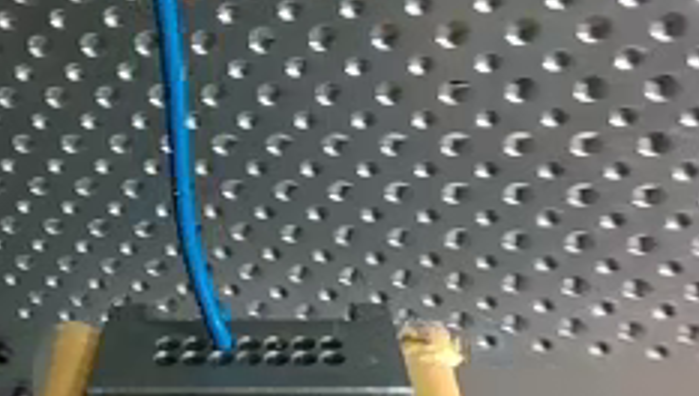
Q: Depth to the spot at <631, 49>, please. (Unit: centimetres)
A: The depth of the spot at <631, 49> is 28.2 cm.
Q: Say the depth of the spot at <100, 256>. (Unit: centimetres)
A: The camera is separated from the spot at <100, 256> by 36.0 cm.
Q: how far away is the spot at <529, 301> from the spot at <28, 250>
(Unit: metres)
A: The vector from the spot at <28, 250> to the spot at <529, 301> has a length of 0.201 m.
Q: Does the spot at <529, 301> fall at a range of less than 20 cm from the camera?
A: nope
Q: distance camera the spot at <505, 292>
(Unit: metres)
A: In camera coordinates, the spot at <505, 292> has a depth of 0.341 m.
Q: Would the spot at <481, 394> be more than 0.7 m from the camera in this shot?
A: nope
